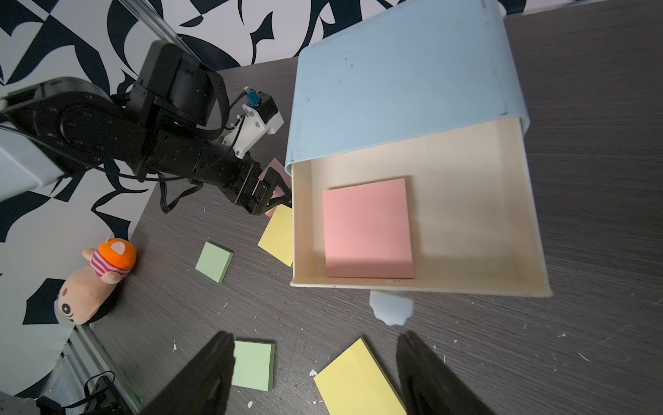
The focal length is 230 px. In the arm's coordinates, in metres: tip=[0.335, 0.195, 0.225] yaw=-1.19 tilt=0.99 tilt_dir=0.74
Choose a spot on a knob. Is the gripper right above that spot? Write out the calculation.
Knob: pixel (391, 311)
Where the gripper would land: (406, 332)
Error right in the image ≈ 0.014 m (as if seen from straight overhead; perspective puts the point's pixel left of the landing spot)
Error up in the image ≈ 0.015 m
Image right, in the arm's axes = (cos(yaw), sin(yaw)) = (cos(-1.19), sin(-1.19)) = (0.372, -0.928)
Image up, in the arm's axes = (-sin(yaw), cos(yaw)) = (0.928, 0.372)
Move = error right × image right + error up × image up = 0.014 × (0.372, -0.928) + 0.015 × (0.928, 0.372) = (0.019, -0.007) m
New position = tip + move = (0.335, 0.195) + (0.019, -0.007) = (0.354, 0.188) m
Length of the move = √(0.019² + (-0.007)²) = 0.02025 m
Lined up (within 0.02 m)? 0.02025 ≥ 0.02, so no
